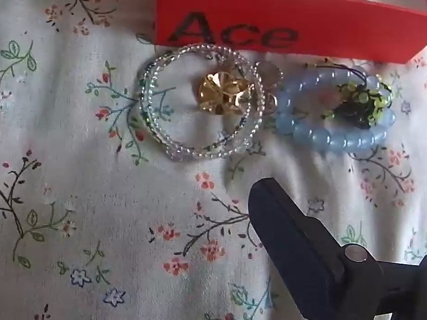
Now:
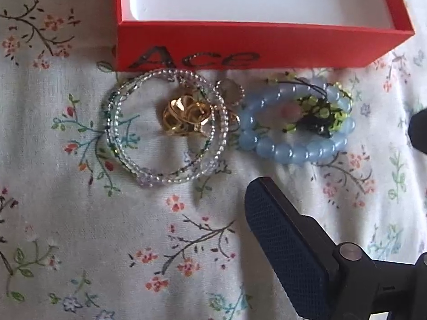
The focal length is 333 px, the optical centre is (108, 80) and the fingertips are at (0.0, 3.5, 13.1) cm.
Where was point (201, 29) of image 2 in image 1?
out of view
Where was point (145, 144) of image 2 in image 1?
[178, 117]
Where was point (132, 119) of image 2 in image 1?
[167, 91]
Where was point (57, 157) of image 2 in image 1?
[87, 122]
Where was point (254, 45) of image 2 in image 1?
[291, 20]
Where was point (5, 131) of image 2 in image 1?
[38, 92]
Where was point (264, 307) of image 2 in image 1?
[289, 309]
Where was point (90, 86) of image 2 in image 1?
[127, 55]
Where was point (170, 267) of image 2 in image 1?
[192, 248]
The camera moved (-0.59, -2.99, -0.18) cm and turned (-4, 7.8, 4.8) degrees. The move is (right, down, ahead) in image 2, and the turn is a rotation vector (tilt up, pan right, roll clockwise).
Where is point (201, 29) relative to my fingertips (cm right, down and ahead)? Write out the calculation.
Same point in image 1: out of view, so can't triangulate
Depth by eye ~ 14.0 cm
Right of the camera = (x - centre x) * depth / focal length = (201 - 108) * 14.0 / 333 = 3.9 cm
Down from the camera = (y - centre y) * depth / focal length = (29 - 80) * 14.0 / 333 = -2.1 cm
From the fingertips = (right, down, depth) - fingertips = (3.9, -2.1, 14.0) - (0.0, 3.5, 13.1) = (3.9, -5.6, 0.9) cm
Between the fingers? no
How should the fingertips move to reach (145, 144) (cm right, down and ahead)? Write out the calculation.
Same point in image 1: (178, 117)
Lens distortion: small
With the camera's turn undone = (178, 117) rotated by (4, -7.8, -4.8) degrees = (133, 89)
Disparity in y = 89 - 144 = -55 px
Pixels from centre = 89 - 80 = 9 px
Depth = (focal length * move down - pixels from centre * move ahead) / disparity = (333 * (-2.99) - 9 * (-0.18)) / (-55) = (-995.67 - (-1.62)) / (-55) = -994.05 / (-55) = 18.1 cm
Right of the camera = (x - centre x) * depth / focal length = (145 - 108) * 18.1 / 333 = 2.0 cm
Down from the camera = (y - centre y) * depth / focal length = (144 - 80) * 18.1 / 333 = 3.5 cm
From the fingertips = (right, down, depth) - fingertips = (2.0, 3.5, 18.1) - (0.0, 3.5, 13.1) = (2.0, 0.0, 5.0) cm
Between the fingers? no
